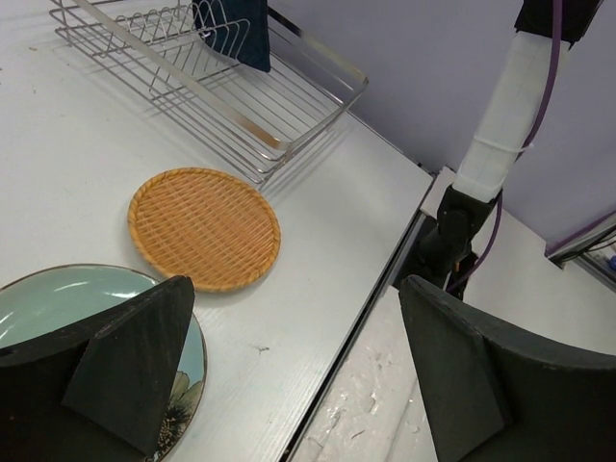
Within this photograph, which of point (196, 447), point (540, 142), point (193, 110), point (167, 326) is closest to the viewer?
point (167, 326)

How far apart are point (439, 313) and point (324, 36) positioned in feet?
2.673

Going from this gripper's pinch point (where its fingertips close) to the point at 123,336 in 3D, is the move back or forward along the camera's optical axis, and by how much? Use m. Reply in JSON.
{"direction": "back", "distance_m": 0.056}

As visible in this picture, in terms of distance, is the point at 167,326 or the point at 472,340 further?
the point at 167,326

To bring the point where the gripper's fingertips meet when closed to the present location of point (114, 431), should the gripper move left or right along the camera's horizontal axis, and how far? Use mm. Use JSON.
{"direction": "left", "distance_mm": 41}

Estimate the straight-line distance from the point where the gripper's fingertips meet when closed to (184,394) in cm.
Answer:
24.5

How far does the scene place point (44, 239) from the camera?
0.373 m

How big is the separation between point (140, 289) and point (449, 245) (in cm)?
40.5

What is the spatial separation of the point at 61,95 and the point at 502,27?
0.696 meters

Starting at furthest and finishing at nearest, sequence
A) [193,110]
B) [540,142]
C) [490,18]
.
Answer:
[540,142] → [490,18] → [193,110]

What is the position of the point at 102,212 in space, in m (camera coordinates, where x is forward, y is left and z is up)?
(0.417, 0.232, 0.027)

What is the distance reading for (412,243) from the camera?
0.615 metres

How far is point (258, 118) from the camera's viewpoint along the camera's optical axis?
64.2 centimetres

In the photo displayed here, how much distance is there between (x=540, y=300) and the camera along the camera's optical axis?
2.216ft

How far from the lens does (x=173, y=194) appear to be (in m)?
0.456

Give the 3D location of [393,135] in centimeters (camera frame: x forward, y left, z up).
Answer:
(83.7, -18.4, 22.5)

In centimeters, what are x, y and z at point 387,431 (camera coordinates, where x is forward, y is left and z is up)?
(40.7, -8.4, -21.3)

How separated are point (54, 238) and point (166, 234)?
107 mm

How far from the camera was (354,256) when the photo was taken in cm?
54.6

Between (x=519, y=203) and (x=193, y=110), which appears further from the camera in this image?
(x=519, y=203)

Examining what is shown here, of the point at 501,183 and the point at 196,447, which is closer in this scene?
the point at 196,447

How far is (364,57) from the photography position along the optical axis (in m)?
0.774

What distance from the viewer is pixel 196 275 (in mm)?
403

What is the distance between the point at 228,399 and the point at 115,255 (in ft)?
0.622

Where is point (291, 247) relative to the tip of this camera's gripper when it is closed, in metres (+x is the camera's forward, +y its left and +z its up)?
(0.354, 0.020, 0.001)

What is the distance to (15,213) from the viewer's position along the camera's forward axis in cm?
37.6

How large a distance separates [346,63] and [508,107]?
33.7 cm
